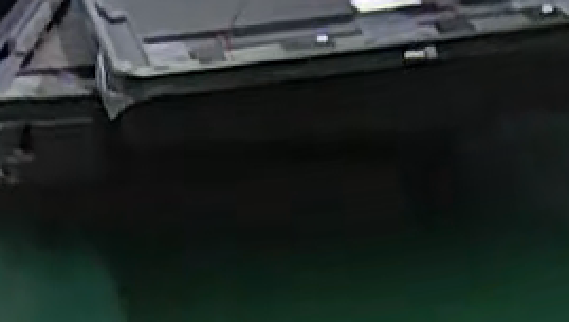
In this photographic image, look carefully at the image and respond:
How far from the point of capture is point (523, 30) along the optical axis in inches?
13.26

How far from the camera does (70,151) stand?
0.371 m

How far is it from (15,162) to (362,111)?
4.93 inches

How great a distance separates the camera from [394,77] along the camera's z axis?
32.9 cm

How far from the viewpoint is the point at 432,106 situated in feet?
1.108

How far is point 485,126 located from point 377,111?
3.4 cm

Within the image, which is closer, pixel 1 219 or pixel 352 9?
pixel 352 9

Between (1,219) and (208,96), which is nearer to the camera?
(208,96)

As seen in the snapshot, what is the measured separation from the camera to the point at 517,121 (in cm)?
35.4

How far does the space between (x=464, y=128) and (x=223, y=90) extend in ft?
0.244

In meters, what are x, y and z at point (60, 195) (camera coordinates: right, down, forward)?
(-0.073, 0.011, 0.387)

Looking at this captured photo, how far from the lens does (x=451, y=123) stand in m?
0.343

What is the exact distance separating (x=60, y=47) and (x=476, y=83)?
0.143 m

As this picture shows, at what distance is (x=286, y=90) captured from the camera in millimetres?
325

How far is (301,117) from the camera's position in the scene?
33.4 cm

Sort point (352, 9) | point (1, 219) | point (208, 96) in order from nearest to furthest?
point (208, 96) → point (352, 9) → point (1, 219)

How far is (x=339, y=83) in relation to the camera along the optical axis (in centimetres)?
32.7

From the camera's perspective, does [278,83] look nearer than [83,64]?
Yes

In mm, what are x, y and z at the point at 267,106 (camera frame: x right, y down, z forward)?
(-5, -15, 328)

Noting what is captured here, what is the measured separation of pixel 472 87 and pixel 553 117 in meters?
0.034

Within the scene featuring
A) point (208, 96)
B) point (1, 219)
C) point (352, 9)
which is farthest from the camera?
point (1, 219)

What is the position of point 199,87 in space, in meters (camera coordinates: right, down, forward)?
(-0.022, -0.019, 0.316)
